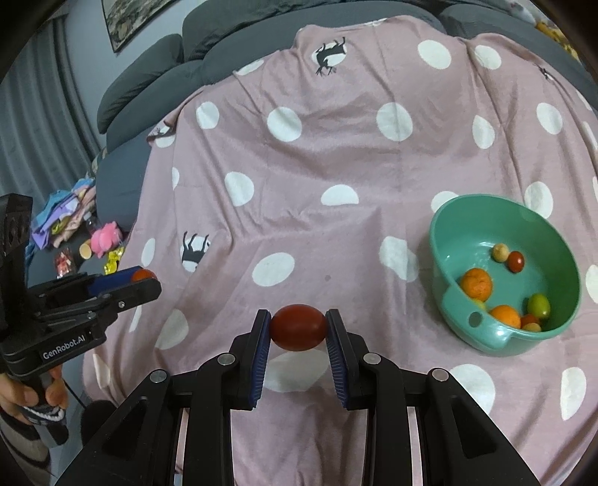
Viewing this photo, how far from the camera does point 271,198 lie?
0.41 m

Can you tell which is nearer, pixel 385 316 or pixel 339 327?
pixel 339 327

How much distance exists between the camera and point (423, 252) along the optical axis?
0.931 feet

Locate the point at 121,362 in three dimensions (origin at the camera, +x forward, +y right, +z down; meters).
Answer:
(0.269, -0.293, 0.177)

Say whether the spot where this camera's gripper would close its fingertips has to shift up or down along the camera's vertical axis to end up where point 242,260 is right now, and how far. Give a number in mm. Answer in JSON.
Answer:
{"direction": "up", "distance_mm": 29}

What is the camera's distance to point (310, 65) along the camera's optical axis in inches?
12.63

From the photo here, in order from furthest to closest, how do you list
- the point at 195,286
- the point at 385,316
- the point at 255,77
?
1. the point at 255,77
2. the point at 195,286
3. the point at 385,316

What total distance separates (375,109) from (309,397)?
0.42 metres

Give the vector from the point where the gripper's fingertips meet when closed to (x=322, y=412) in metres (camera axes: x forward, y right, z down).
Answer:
(0.043, 0.021, 0.104)

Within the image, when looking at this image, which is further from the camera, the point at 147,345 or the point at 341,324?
the point at 147,345

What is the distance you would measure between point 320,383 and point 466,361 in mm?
149

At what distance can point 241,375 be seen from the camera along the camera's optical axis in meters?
0.07

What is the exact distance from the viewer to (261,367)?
84 millimetres

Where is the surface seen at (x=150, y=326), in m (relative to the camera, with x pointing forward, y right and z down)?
(0.308, -0.240, 0.115)

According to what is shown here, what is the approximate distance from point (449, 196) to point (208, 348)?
18.00 inches

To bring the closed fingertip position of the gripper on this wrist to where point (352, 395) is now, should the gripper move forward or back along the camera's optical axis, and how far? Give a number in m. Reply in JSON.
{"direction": "back", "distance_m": 0.065}

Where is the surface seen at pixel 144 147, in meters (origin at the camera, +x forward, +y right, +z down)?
(0.541, -0.480, -0.340)

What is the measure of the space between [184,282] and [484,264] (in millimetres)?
486

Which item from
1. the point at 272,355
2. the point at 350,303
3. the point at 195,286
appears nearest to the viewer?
the point at 272,355

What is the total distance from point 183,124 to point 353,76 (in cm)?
39.5

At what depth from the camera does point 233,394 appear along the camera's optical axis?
0.214 ft

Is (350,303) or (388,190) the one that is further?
(388,190)

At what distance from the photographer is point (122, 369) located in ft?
0.84

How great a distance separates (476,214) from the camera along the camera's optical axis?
0.770ft

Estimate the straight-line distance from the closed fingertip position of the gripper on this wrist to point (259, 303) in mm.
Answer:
186

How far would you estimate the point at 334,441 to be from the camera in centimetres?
14.8

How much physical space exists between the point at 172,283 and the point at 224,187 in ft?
0.70
